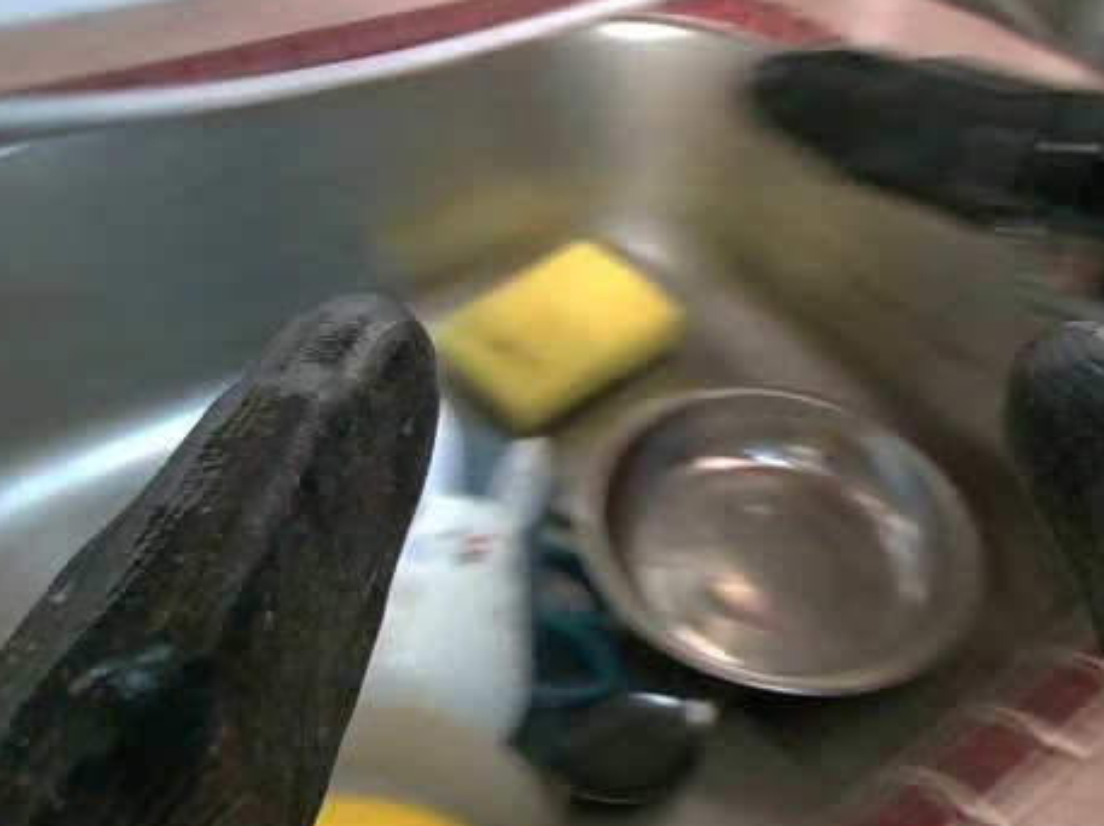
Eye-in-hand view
Prompt: wondering how long the sponge at [580, 320] is
In mm, please. No need to be exact. Return JSON.
Response: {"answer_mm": 95}

